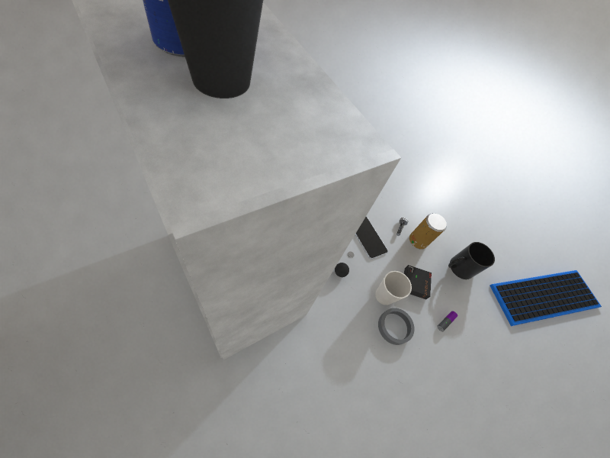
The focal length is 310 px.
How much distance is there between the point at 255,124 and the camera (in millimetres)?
315

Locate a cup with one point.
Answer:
[395, 286]

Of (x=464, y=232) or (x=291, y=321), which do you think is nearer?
(x=291, y=321)

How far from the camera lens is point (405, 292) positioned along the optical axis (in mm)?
837

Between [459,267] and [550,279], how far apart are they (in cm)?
33.9

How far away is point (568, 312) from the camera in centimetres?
95.9

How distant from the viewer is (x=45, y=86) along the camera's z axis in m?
1.106

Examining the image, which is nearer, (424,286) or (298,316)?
(298,316)

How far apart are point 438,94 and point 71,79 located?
1.572 meters

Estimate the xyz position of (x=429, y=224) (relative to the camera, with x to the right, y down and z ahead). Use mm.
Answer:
(371, -15, 911)

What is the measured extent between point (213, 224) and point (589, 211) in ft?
5.195

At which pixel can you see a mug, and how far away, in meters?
[467,263], 0.922 meters

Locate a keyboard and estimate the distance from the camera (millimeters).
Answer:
(544, 297), 970 millimeters

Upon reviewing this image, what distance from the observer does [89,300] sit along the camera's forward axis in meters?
0.763

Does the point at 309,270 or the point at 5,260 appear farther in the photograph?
the point at 5,260

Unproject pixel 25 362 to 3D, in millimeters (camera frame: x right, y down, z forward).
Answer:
(-617, 295, 676)

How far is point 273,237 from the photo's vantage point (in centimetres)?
32.3

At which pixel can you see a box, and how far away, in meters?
(418,282), 0.912 meters

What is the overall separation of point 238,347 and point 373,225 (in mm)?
573

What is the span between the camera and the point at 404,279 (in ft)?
2.769

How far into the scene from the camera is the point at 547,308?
0.955 metres
